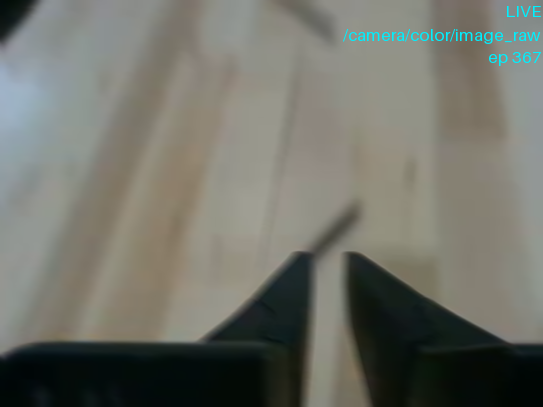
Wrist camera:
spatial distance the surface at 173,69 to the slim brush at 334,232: 7.0 inches
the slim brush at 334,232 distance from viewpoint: 7.6 inches
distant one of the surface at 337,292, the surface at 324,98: the surface at 324,98
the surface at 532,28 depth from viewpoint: 9.3 inches
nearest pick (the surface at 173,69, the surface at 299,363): the surface at 299,363
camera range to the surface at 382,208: 7.7 inches
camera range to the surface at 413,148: 8.2 inches
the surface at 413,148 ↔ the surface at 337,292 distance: 3.8 inches
